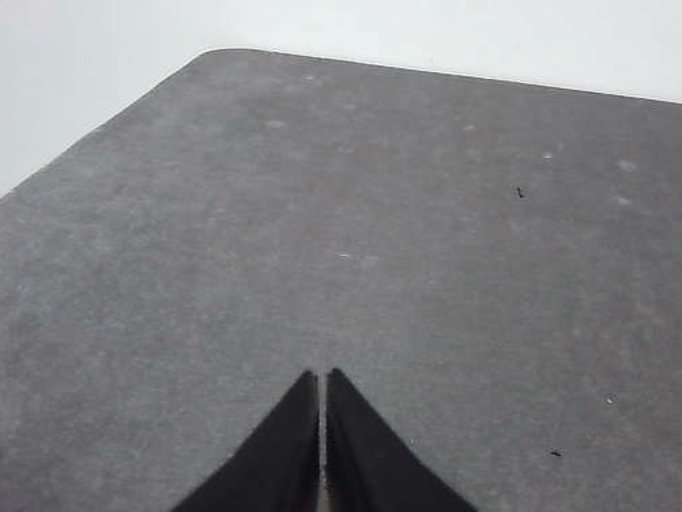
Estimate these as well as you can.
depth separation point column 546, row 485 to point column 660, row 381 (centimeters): 6
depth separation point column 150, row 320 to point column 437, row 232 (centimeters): 10
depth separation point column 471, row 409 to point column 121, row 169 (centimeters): 16
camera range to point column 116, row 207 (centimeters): 39
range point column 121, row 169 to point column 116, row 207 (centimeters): 5
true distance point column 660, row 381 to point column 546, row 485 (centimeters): 10
